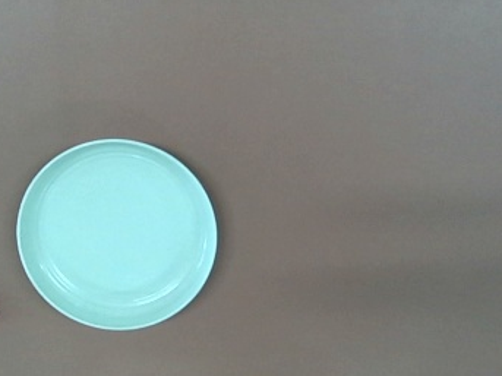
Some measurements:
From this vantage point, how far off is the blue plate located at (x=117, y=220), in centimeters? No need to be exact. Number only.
58

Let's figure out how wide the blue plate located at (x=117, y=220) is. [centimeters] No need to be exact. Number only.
20

